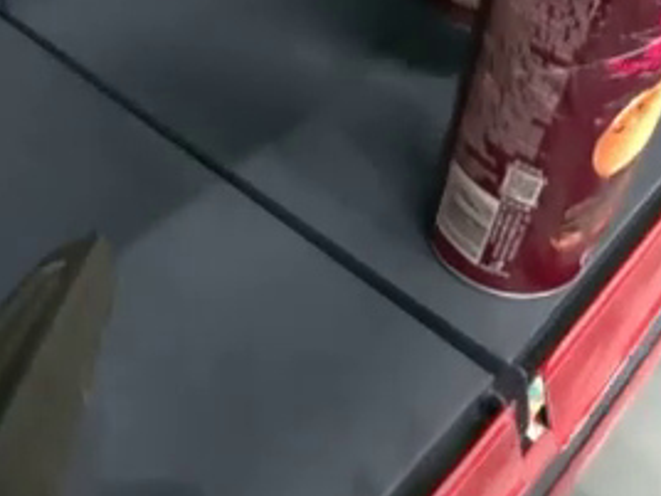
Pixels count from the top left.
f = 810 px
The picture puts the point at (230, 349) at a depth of 28.1 cm.
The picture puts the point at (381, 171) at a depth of 34.2 cm.
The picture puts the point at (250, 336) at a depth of 28.6 cm.
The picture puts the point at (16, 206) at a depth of 31.5 cm.
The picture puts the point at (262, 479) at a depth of 25.1 cm.
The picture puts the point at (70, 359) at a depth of 10.9 cm.
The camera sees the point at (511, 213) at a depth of 27.8 cm.
